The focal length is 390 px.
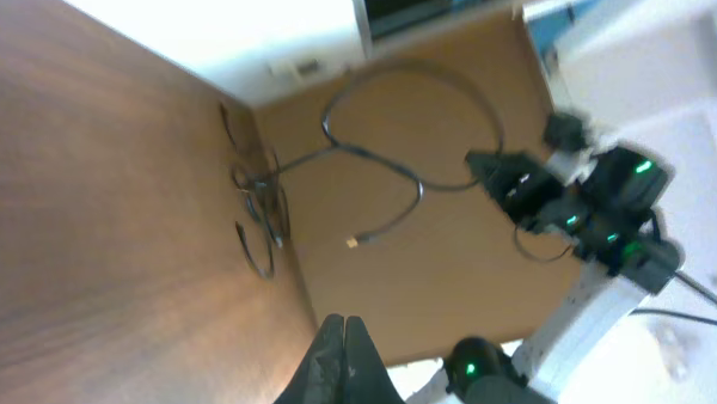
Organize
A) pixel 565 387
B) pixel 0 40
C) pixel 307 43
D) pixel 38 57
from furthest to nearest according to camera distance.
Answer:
pixel 307 43 > pixel 565 387 > pixel 38 57 > pixel 0 40

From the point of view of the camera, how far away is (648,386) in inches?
94.28

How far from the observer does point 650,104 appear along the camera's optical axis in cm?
200.2

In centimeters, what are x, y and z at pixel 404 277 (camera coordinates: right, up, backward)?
(13.1, -21.7, -111.9)

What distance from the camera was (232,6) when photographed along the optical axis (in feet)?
2.080

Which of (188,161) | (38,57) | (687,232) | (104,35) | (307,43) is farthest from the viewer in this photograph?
(687,232)

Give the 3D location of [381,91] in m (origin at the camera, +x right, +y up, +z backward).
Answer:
(0.067, 0.321, -1.125)

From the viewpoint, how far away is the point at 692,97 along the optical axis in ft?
6.475

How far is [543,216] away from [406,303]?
0.739 m

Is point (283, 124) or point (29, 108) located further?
point (283, 124)

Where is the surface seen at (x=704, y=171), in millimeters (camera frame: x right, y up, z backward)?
(1909, 169, -2155)

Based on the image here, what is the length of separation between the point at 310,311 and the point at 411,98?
0.676 meters

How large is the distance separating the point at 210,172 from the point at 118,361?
42.0cm

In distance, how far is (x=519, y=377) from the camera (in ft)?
1.676

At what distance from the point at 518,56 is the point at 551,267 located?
0.578 m

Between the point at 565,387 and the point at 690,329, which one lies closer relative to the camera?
the point at 565,387

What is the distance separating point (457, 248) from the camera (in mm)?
1093

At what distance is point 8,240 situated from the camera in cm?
33.8

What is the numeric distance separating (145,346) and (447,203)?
0.833 metres

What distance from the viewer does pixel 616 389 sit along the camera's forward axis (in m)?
2.416

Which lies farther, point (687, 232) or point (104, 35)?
point (687, 232)

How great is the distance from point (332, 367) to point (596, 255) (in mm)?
509

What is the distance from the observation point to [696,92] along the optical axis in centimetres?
197.0
